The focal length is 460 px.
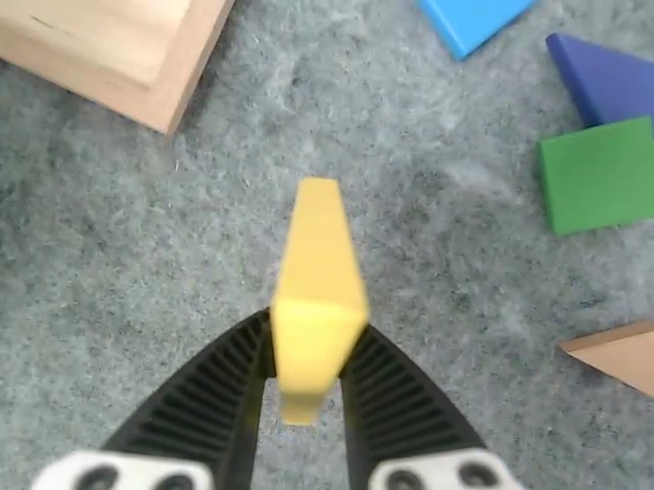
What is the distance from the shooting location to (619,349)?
17.2cm

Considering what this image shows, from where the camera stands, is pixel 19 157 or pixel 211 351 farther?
pixel 19 157

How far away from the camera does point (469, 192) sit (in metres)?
0.175

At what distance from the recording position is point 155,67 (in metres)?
0.160

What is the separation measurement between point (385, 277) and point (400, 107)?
0.063 metres

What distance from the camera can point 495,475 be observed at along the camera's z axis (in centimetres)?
7.4

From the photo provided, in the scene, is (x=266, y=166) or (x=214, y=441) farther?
(x=266, y=166)

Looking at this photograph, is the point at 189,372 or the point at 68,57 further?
the point at 68,57

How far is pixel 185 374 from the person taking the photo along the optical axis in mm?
92

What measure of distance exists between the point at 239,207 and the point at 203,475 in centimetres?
11.0

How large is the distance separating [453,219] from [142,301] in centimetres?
11.8

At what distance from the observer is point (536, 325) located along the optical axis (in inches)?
7.11

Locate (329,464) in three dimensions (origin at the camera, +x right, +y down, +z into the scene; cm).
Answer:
(-0.3, 8.4, 17.7)

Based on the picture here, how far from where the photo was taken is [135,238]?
0.165 metres

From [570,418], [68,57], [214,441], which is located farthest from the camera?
[570,418]

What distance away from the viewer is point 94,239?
0.164 m

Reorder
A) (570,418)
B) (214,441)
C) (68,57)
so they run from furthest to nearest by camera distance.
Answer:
(570,418), (68,57), (214,441)

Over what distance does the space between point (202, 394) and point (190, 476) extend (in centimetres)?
1.9

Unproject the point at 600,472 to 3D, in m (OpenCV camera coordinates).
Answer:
(0.107, 0.093, 0.188)

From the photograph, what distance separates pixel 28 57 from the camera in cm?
15.6

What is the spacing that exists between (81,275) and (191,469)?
4.65 inches

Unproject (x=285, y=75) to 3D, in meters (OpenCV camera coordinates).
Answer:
(-0.019, -0.061, 0.165)

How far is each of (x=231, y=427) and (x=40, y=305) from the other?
11.8 centimetres
